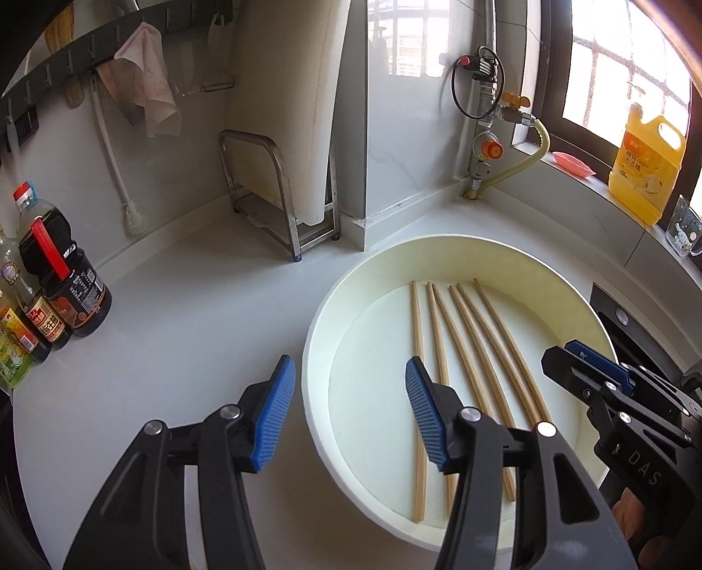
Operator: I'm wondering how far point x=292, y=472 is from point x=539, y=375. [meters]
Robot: 0.250 meters
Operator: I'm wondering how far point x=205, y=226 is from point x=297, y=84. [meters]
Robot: 0.327 meters
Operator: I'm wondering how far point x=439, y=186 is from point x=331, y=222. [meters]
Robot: 0.222 meters
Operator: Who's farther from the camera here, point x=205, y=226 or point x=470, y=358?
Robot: point x=205, y=226
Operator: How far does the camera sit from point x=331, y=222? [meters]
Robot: 0.376 meters
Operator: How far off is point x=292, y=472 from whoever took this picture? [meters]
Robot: 0.186 meters
